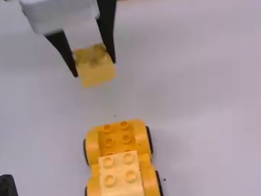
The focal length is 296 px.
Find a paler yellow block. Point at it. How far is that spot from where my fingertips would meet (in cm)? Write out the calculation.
Where the fingertips would meet: at (162, 190), depth ≈ 9.5 cm
Paler yellow block: at (121, 188), depth ≈ 22.0 cm
Forward = object depth − fingertip depth = 22.0 − 9.5 = 12.5 cm
Right of the fingertips ≈ -3.0 cm
Down from the fingertips ≈ 4.4 cm
Straight-line distance = √(forward² + right² + down²) = √(12.5² + (-3.0)² + 4.4²) = 13.6 cm
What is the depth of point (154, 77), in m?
0.360
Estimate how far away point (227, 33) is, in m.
0.414
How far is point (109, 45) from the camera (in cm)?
27.0
